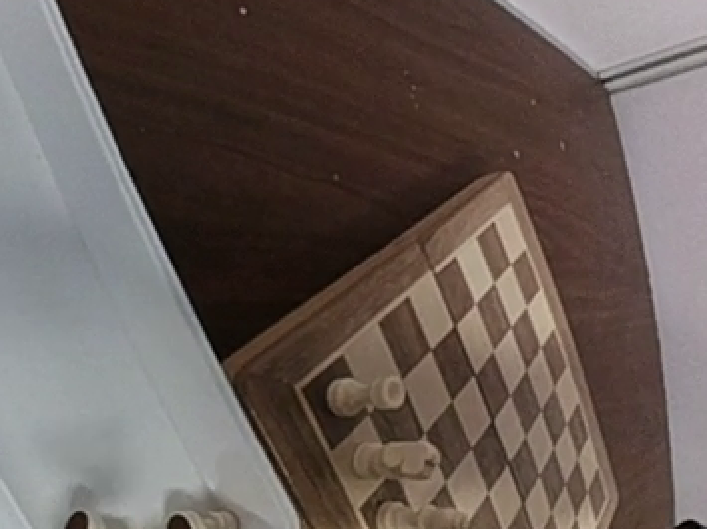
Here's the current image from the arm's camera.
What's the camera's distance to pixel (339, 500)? 0.270 m
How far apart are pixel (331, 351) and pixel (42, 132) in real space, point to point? 0.148 m
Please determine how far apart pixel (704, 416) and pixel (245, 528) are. 0.713 m
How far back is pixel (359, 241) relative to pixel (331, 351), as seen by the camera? 0.071 m
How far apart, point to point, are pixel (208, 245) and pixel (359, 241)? 0.100 m
